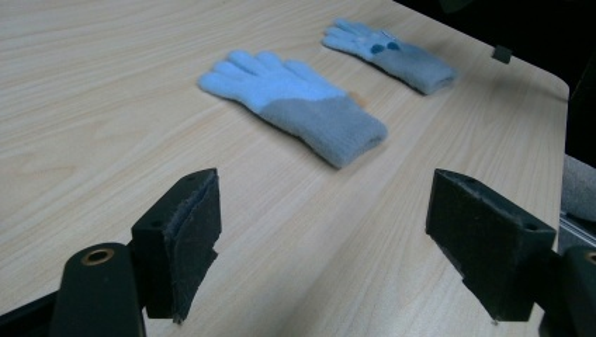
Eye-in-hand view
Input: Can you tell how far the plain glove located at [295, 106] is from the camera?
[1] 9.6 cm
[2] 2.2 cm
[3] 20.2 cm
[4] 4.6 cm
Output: 3
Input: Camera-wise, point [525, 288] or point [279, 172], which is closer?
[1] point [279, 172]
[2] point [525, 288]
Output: 2
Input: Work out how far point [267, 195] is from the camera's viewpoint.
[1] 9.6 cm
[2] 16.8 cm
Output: 2
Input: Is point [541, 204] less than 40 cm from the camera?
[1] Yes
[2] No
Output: 1
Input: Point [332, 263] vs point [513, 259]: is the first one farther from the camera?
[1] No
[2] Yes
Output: 2
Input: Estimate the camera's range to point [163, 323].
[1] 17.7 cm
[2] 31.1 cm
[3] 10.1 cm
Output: 3
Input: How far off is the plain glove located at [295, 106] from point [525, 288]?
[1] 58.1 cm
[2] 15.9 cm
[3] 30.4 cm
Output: 2
